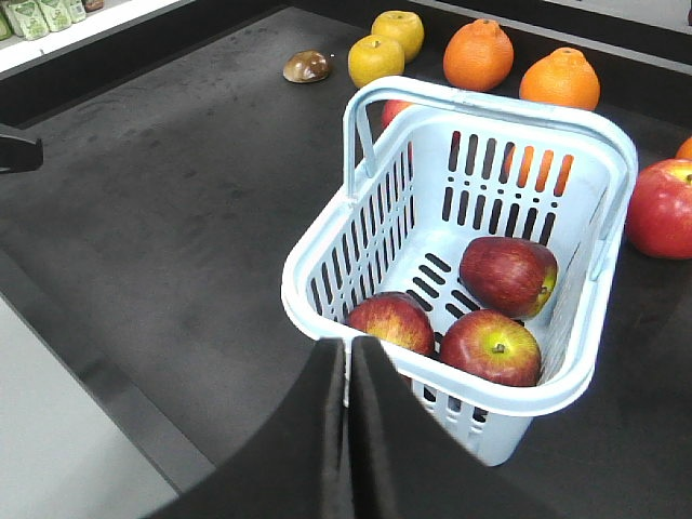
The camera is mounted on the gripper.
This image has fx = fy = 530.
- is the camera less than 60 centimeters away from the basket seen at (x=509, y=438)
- yep
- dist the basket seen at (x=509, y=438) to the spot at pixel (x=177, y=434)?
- 23.1 centimeters
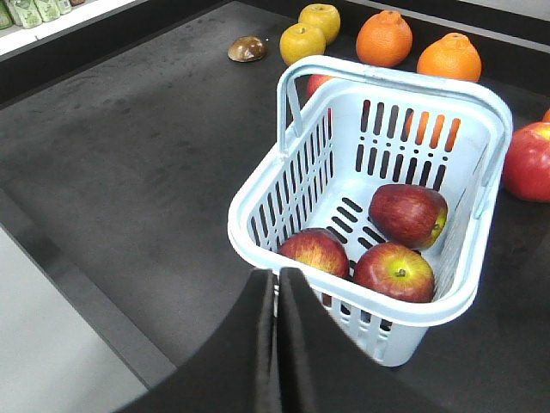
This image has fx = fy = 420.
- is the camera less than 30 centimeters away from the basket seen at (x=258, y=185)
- nope
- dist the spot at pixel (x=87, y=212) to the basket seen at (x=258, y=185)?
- 29.7 centimeters
